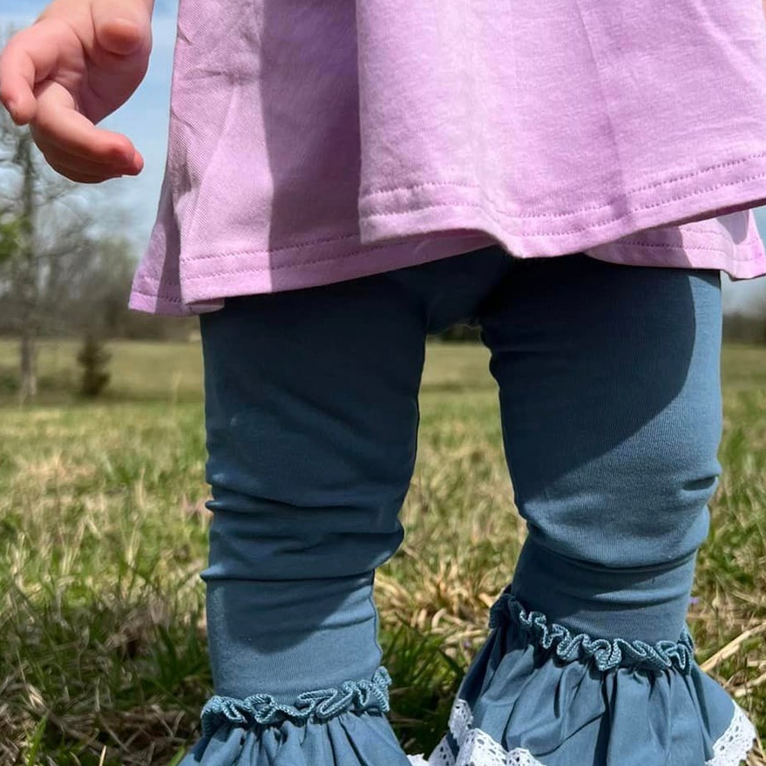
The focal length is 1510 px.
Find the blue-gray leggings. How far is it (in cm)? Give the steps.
Location: (358, 450)
Edge pixels: (212, 516), (715, 380)
Apparent size = √((715 − 212)² + (516 − 380)²) = 521 px
Real size ≈ 18.0 cm
Depth = focal length × real size ÷ apparent size = 1510 × 18.0 ÷ 521 = 52.2 cm
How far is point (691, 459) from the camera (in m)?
0.520
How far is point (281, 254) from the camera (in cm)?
48.4
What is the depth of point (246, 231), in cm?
48.5
